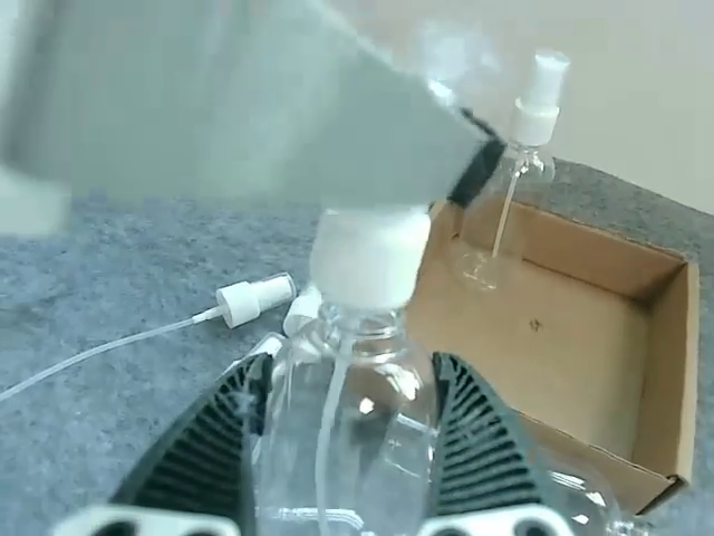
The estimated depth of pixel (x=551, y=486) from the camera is 8.3 centimetres.
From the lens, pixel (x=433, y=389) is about 10.9 centimetres away.
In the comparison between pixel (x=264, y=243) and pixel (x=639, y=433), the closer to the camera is pixel (x=639, y=433).
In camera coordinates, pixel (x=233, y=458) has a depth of 9.0 centimetres.
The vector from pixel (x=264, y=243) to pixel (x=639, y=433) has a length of 24.8 centimetres.
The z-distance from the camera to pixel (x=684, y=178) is 42.3 centimetres.
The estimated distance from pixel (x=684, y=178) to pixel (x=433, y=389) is 41.4 centimetres.
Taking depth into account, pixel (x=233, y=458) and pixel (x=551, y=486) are 5.5 centimetres apart.
